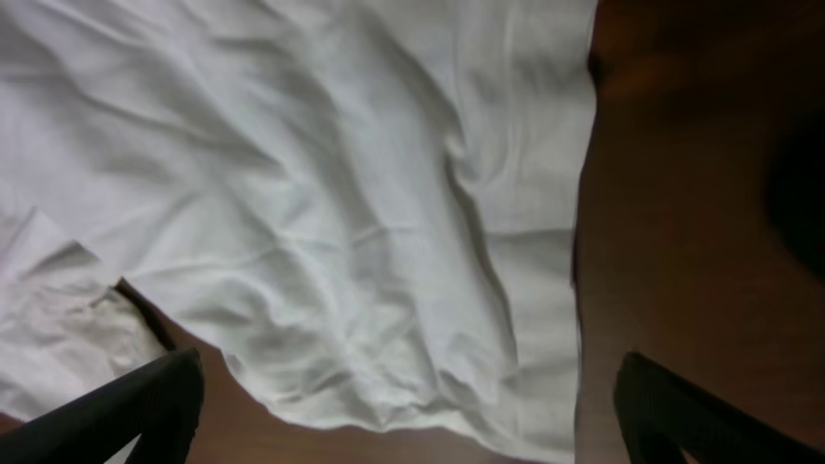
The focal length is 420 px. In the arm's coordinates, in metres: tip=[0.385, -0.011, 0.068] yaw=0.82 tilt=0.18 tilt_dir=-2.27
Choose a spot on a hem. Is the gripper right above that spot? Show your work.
Hem: at (428, 416)
Spot straight below the gripper: (445, 235)
Gap right in the image: about -0.005 m
Gap up in the image: about -0.103 m
Image right, in the arm's axes = (cos(yaw), sin(yaw)) = (cos(0.82), sin(0.82)) = (0.682, 0.731)
Image up, in the arm's axes = (-sin(yaw), cos(yaw)) = (-0.731, 0.682)
Move = gap right * image right + gap up * image up = -0.005 * (0.682, 0.731) + (-0.103) * (-0.731, 0.682) = (0.072, -0.074) m
New position = tip + move = (0.385, -0.011) + (0.072, -0.074) = (0.457, -0.085) m
Length of the move = sqrt(0.072^2 + (-0.074)^2) = 0.103 m
Lined up (within 0.02 m)? 0.103 >= 0.02, so no
